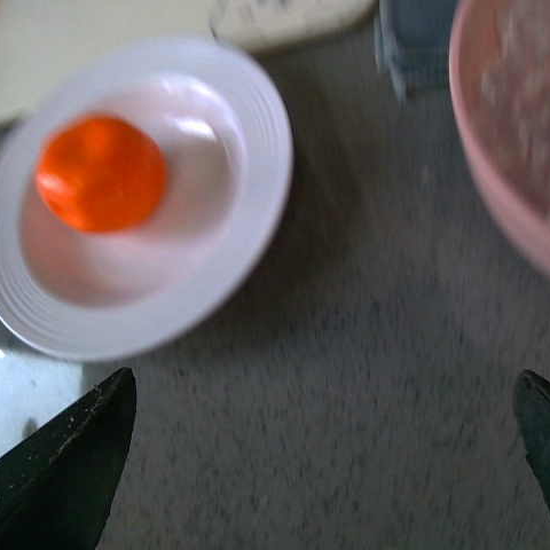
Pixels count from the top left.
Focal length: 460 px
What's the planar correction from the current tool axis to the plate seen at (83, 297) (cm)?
13.1 to the left, 7.5 down
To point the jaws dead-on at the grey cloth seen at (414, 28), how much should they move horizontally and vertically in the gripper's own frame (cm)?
6.9 to the right, 6.5 up
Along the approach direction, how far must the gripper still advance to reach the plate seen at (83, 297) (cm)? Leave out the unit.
15.4
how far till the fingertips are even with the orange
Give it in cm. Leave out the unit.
16.8
